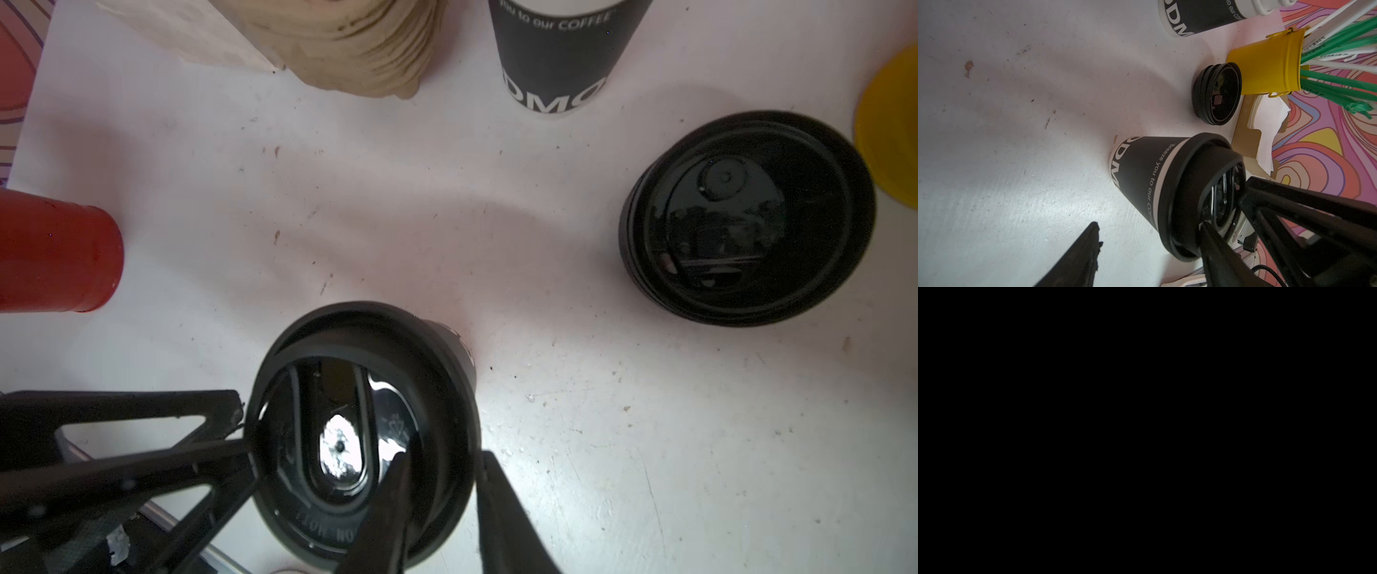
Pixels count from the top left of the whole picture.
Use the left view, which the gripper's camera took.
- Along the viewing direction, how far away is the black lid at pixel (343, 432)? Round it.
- Roughly 11 centimeters
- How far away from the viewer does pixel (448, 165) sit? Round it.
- Roughly 23 centimeters
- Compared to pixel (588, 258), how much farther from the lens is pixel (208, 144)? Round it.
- Roughly 7 centimeters
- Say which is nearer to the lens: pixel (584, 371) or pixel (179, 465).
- Pixel (179, 465)
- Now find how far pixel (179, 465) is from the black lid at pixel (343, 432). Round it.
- Roughly 5 centimeters
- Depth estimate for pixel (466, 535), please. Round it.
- Roughly 21 centimeters
